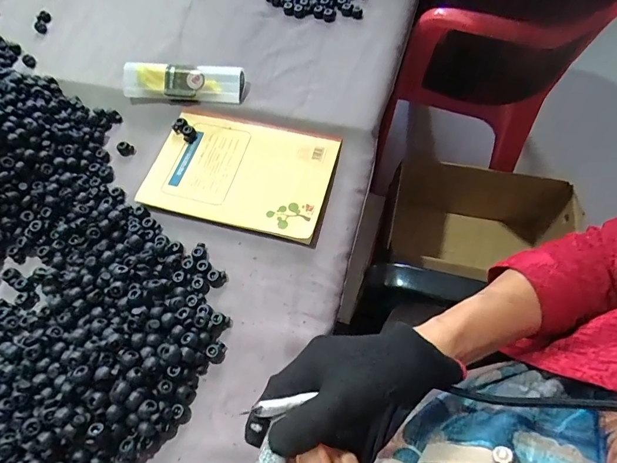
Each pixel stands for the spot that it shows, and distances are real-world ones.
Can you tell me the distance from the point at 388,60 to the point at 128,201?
1.246ft

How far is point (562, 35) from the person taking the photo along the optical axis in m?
0.60

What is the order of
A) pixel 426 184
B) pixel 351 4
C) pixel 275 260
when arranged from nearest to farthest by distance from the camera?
pixel 275 260, pixel 351 4, pixel 426 184

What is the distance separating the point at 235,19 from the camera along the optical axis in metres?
0.59

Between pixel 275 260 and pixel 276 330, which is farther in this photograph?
pixel 275 260

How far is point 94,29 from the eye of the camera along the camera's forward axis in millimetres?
620

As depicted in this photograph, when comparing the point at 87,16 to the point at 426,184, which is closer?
the point at 87,16

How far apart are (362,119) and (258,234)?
0.19 metres

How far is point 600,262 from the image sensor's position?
0.33 m

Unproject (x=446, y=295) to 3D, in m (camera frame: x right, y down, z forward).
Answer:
(0.146, 0.067, 0.430)

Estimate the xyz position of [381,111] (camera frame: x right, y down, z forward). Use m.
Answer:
(0.091, -0.149, 0.505)

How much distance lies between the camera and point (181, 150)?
1.613ft

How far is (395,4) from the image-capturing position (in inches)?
22.99

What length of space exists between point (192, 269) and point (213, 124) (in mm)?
191

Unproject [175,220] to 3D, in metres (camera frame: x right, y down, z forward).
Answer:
(-0.149, -0.012, 0.456)

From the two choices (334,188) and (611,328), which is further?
(334,188)

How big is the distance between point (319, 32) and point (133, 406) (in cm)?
50.6

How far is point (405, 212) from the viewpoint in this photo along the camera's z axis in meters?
1.02

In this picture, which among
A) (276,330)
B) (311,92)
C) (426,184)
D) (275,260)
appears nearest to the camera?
(276,330)

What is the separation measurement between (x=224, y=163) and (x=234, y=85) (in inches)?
4.19

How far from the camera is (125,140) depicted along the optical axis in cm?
51.9

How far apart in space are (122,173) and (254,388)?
12.05 inches

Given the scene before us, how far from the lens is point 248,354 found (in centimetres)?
38.2
